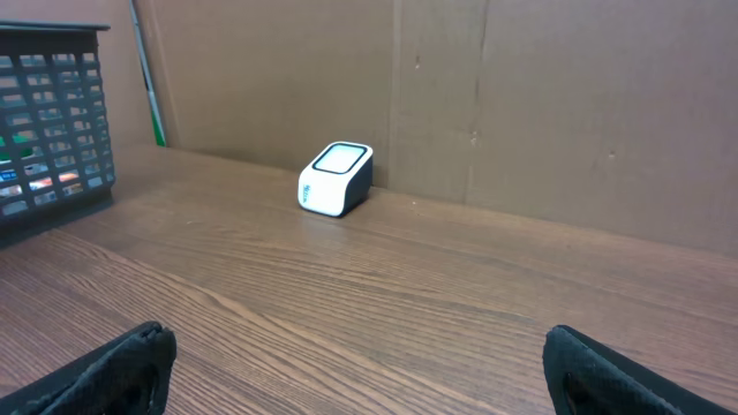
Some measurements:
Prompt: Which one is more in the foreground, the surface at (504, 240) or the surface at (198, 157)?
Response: the surface at (504, 240)

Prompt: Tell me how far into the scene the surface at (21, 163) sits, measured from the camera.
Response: 19.4 inches

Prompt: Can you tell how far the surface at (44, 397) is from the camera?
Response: 2.4 inches

